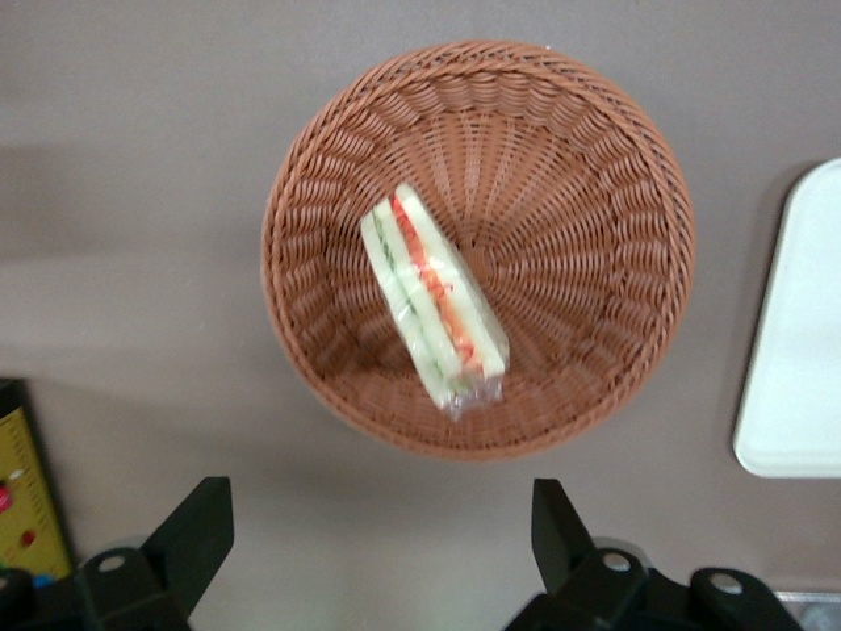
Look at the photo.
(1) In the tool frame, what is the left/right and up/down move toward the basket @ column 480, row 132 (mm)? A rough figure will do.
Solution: right by 52 mm; up by 150 mm
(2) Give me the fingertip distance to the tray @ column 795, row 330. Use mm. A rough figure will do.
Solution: 396 mm
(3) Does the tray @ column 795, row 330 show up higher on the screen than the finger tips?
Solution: yes
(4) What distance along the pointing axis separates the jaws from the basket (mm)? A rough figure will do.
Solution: 217 mm
